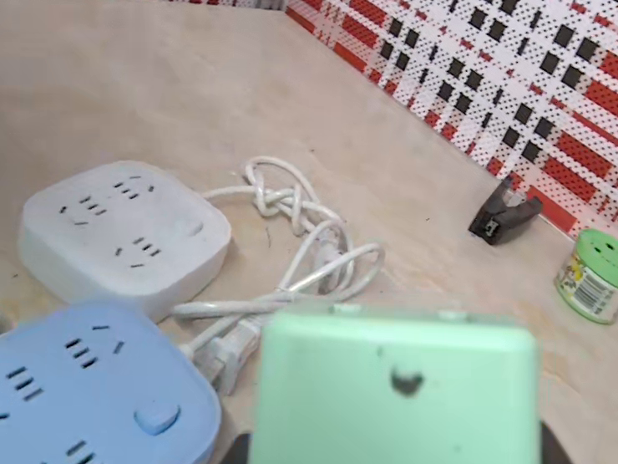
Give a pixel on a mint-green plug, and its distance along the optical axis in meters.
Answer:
[389, 440], 0.078 meters

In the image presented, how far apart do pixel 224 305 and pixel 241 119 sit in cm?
27.3

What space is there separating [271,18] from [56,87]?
0.40 m

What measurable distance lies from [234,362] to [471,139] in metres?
0.52

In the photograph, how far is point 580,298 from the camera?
0.49 meters

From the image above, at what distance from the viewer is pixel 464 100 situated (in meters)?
0.72

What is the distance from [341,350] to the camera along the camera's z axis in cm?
8.0

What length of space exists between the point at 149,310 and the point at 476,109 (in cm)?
52.8

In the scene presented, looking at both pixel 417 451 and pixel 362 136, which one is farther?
pixel 362 136

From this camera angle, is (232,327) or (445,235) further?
(445,235)

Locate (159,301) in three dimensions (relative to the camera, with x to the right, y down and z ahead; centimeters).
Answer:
(-7.9, 3.3, 32.6)

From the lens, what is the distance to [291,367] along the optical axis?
81 millimetres

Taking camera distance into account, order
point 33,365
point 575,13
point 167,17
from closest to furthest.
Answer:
1. point 33,365
2. point 575,13
3. point 167,17

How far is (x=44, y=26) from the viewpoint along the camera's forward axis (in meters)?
0.56

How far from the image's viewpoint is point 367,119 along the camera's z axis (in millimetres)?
653

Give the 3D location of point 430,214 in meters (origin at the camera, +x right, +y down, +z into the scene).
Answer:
(0.120, -0.017, 0.537)

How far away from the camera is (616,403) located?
421 millimetres

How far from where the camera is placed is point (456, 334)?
78 mm
